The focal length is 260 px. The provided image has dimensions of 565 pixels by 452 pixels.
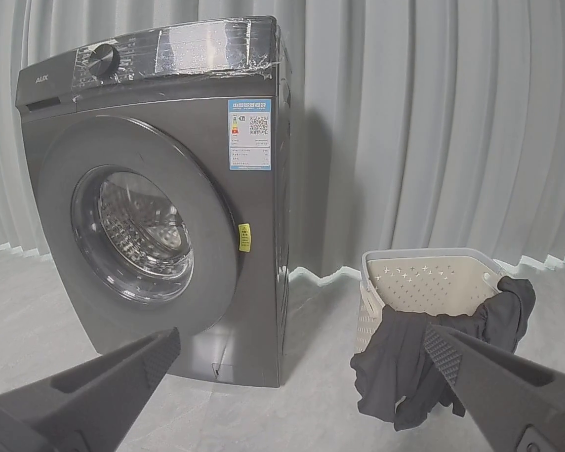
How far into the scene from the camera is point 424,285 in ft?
2.247

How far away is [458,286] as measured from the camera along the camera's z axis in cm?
67.1

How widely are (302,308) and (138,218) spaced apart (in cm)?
66.2

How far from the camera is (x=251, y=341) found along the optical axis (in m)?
0.554

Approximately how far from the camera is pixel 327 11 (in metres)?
0.689

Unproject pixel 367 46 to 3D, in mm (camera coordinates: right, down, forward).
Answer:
(308, -654, 776)

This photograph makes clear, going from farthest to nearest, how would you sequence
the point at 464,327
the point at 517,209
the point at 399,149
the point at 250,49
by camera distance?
the point at 517,209
the point at 399,149
the point at 464,327
the point at 250,49

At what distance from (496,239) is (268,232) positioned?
1140 millimetres

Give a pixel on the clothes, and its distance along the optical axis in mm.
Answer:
(405,367), 429 mm

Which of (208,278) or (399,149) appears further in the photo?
(399,149)

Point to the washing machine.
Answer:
(157, 198)

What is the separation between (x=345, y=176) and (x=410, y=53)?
0.513 m

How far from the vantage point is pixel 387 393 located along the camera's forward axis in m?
0.431

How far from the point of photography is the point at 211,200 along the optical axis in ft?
1.246

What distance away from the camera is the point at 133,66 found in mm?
333

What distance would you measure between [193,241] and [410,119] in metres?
0.876

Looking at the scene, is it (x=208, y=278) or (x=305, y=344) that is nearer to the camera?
(x=208, y=278)

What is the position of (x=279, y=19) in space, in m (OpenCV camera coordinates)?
(-0.017, -0.674, 0.684)

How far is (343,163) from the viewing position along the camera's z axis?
35.72 inches
